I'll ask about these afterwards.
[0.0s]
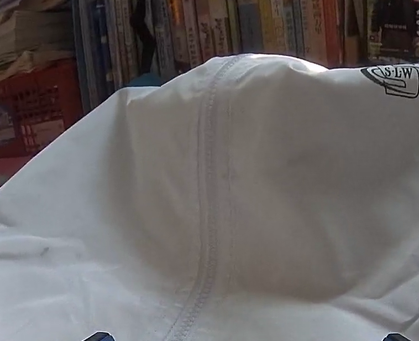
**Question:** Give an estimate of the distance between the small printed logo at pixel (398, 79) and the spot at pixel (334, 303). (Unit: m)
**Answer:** 0.117 m

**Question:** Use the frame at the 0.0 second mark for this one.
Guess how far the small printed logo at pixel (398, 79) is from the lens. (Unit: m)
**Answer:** 0.195 m

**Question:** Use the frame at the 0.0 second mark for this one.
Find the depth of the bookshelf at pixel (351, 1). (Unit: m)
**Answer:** 0.449 m

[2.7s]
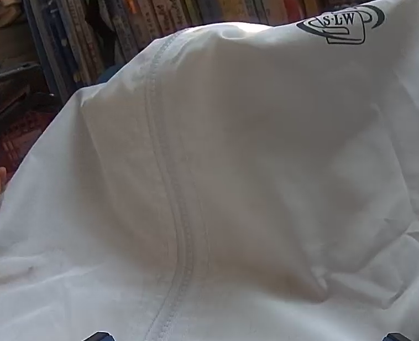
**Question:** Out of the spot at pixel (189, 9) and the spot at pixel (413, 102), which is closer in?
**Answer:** the spot at pixel (413, 102)

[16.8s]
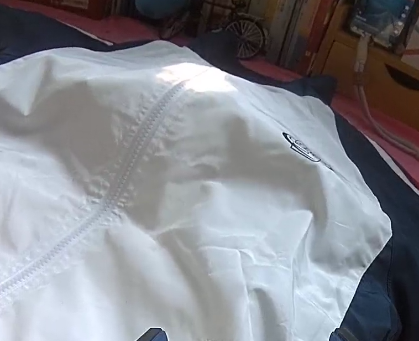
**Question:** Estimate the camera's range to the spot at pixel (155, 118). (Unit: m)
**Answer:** 0.302 m

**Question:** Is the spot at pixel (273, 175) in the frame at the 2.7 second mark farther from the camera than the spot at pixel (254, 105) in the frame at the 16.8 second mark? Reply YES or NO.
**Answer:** NO

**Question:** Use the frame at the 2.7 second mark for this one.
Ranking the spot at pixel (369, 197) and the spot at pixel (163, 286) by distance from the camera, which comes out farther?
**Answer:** the spot at pixel (163, 286)

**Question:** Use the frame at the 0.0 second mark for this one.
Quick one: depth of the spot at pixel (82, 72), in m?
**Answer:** 0.548 m

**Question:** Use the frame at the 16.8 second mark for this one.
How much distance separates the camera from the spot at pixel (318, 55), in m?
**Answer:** 0.558 m

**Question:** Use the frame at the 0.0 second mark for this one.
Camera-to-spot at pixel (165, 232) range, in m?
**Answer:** 0.241 m

